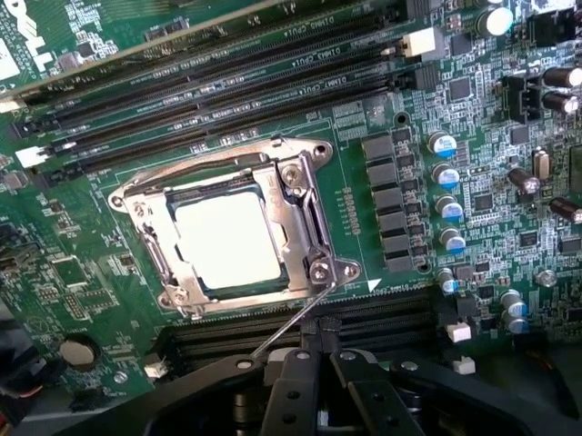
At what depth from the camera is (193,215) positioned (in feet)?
0.499

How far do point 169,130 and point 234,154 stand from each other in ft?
0.090

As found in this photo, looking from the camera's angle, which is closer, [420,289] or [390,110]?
[390,110]

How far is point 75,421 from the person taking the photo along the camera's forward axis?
0.212 meters

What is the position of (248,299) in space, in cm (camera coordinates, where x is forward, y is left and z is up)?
(17.3, 2.0, -3.7)

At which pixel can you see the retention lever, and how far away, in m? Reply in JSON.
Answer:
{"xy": [291, 322], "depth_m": 0.176}

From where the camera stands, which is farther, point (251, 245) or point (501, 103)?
point (251, 245)

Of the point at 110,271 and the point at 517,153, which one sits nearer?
the point at 517,153

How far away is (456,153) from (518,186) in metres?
0.025

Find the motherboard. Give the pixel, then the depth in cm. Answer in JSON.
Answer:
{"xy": [350, 119], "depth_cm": 13.6}

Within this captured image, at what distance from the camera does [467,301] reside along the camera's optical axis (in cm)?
15.7

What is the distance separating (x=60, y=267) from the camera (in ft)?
0.597

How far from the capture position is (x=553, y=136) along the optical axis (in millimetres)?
131

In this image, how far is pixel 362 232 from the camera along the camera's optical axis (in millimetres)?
155

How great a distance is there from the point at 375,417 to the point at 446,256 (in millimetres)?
100

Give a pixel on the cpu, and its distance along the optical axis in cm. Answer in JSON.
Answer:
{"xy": [228, 240], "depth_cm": 15.4}

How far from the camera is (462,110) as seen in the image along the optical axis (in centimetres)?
13.0

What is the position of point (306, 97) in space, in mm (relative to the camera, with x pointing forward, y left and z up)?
(130, -6, 45)

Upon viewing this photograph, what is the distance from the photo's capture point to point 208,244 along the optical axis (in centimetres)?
15.6

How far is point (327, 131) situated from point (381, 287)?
0.249 feet
